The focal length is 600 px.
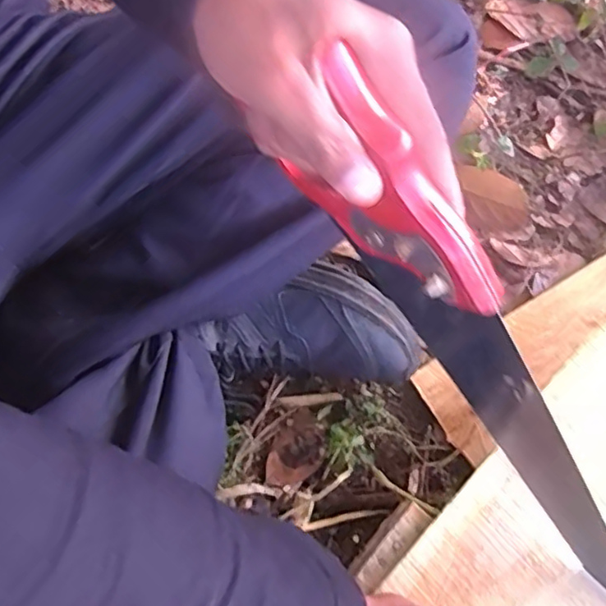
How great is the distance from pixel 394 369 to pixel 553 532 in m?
0.158

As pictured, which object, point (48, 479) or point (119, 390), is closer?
point (48, 479)

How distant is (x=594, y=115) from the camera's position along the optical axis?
26.07 inches

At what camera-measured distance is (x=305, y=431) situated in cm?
53.5

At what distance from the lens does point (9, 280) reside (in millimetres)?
419

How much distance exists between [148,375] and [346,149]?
10.80 inches

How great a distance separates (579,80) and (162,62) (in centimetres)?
50.8

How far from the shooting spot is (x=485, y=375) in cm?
32.7

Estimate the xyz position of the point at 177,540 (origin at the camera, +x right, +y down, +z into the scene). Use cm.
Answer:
(-5.4, 10.3, 28.5)

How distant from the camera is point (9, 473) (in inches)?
9.29

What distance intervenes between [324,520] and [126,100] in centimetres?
36.0

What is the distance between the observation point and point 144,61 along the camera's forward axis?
44.0 centimetres

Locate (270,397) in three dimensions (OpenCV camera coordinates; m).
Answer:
(-0.027, 0.080, 0.539)

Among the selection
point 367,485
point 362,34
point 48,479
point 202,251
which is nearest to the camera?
point 362,34

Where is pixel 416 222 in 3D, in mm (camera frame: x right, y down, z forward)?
(49, -35, 250)

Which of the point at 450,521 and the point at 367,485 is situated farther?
the point at 367,485

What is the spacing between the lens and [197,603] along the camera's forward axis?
0.296m

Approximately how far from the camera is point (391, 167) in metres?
0.237

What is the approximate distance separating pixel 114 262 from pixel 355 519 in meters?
0.277

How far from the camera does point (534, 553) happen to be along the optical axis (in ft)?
1.367

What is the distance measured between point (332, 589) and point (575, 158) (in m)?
0.513

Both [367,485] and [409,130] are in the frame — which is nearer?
[409,130]

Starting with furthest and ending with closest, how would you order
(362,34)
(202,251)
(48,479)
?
(202,251) → (48,479) → (362,34)
